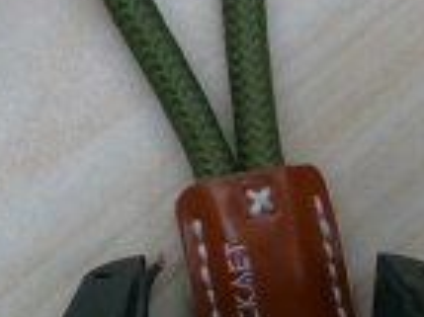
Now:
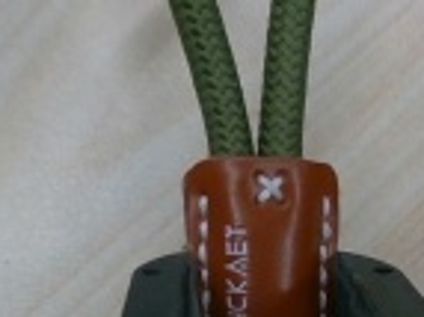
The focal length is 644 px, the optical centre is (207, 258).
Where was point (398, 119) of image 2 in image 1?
[401, 126]
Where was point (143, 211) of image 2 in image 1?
[83, 227]
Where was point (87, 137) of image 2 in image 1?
[15, 131]
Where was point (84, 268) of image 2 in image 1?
[11, 292]
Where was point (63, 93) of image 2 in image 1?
out of view
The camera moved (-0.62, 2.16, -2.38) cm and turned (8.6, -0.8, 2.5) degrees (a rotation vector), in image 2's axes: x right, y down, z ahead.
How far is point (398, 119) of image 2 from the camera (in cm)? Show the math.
Match in image 1: (401, 126)
Lens distortion: small
Corrected for the turn = (401, 126) rotated by (-8.6, 0.8, -2.5) degrees = (403, 216)
Disparity in y = 216 - 119 = 97 px
Pixels from centre = 216 - 258 = -42 px
Depth = (focal length * move down - pixels from centre * move ahead) / disparity = (644 * 2.16 - (-42) * (-2.38)) / 97 = (1391.04 - 99.96) / 97 = 1291.08 / 97 = 13.3 cm
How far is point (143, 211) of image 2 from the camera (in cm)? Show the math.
Match in image 1: (83, 227)
Lens distortion: small
Corrected for the turn = (83, 227) rotated by (-8.6, 0.8, -2.5) degrees = (93, 329)
Disparity in y = 329 - 211 = 118 px
Pixels from centre = 329 - 258 = 71 px
Depth = (focal length * move down - pixels from centre * move ahead) / disparity = (644 * 2.16 - 71 * (-2.38)) / 118 = (1391.04 - (-168.98)) / 118 = 1560.02 / 118 = 13.2 cm
